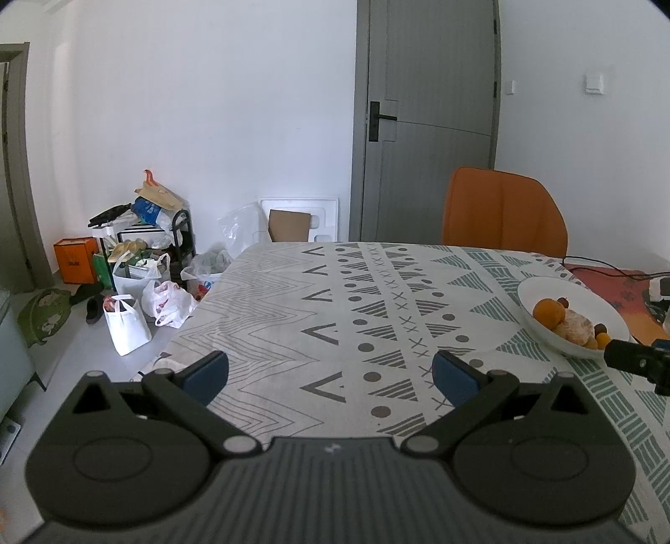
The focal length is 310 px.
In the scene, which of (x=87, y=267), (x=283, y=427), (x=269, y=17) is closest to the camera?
(x=283, y=427)

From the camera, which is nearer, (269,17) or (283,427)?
(283,427)

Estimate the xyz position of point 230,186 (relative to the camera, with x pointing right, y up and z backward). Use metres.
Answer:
(-0.606, 0.555, -1.726)

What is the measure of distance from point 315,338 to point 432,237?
1.680m

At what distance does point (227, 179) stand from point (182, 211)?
1.085 ft

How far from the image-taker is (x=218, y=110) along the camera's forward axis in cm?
151.8

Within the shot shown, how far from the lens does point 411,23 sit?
1.274m

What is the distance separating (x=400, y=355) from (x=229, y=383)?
188mm

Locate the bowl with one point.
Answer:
(603, 308)

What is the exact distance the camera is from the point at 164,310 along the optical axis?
1409mm

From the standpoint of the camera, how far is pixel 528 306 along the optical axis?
1.259 ft

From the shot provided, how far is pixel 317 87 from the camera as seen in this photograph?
1482mm

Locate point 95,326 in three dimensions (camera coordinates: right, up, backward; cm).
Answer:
(-143.6, -28.4, -147.1)

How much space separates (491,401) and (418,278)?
43.3 cm

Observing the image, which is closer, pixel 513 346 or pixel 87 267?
pixel 513 346

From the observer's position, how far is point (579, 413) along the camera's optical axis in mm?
62

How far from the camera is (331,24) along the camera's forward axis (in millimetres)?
1298

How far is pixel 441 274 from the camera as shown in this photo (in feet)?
1.679
